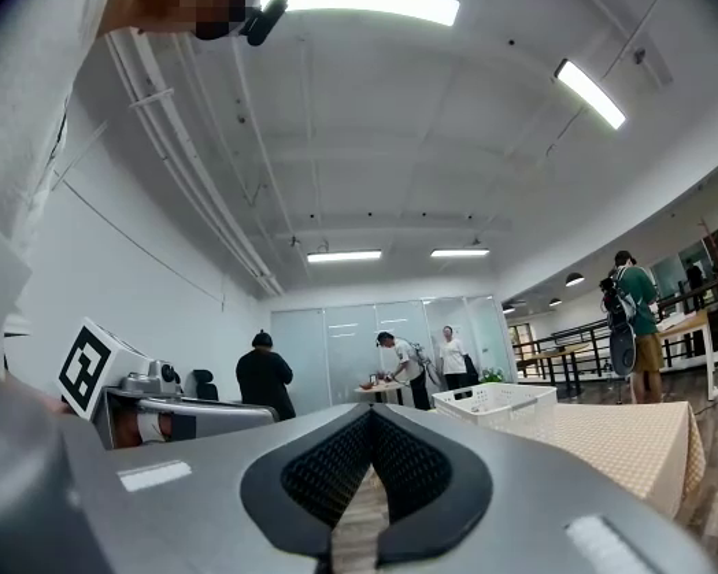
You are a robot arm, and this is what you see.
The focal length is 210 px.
Estimate the camera's range to the basket at pixel 496,403. I need it in feet. A rough figure will do. approx. 2 ft
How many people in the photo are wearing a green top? One person is wearing a green top.
How far does the camera sit from the spot at pixel 544,186? I need it in feet. A rough figure will do. approx. 10 ft
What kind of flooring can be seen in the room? The floor looks like wood planks.
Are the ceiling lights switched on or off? The ceiling lights are switched on.
Give me the depth of the spot at pixel 247,140. I need it in feet. A rough figure will do. approx. 7 ft
